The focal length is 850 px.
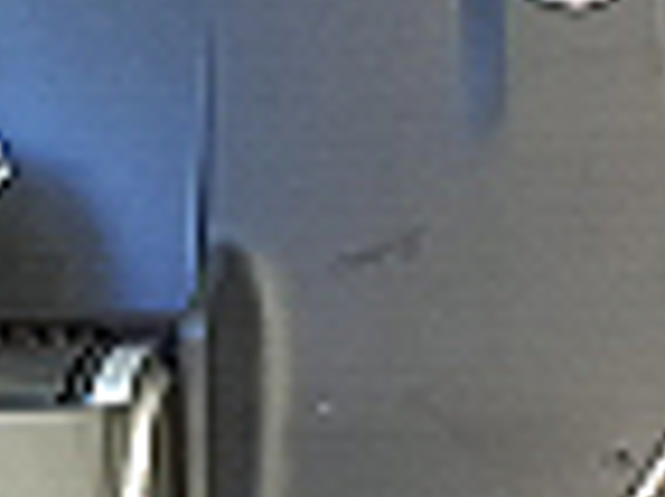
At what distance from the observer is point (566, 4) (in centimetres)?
41.5

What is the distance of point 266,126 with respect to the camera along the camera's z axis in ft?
1.394

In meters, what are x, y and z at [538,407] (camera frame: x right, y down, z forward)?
(0.087, 0.070, 0.387)

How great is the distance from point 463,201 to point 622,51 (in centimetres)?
9.4

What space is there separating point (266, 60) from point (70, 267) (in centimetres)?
15.2

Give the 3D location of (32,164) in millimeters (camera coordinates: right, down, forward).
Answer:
(-172, -50, 471)

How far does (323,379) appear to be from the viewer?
1.302 feet

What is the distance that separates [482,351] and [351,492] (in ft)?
0.282

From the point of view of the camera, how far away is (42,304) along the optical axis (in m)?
0.445

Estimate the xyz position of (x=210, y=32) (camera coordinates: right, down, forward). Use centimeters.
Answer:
(-6.5, -11.5, 45.1)

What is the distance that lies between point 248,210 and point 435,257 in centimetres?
9.1

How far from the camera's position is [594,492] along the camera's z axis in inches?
14.92

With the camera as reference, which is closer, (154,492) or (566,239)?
(154,492)

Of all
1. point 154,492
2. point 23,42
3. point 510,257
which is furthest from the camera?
point 23,42

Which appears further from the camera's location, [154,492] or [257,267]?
[257,267]

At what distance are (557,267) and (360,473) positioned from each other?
12.7cm

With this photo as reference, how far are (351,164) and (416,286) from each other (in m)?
0.066

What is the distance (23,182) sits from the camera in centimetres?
46.8

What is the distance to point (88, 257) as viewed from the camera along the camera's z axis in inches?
17.70

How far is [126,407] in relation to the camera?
327 mm

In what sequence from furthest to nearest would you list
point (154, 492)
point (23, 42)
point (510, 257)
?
point (23, 42), point (510, 257), point (154, 492)

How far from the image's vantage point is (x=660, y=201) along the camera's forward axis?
15.76 inches

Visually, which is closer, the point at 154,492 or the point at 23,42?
the point at 154,492
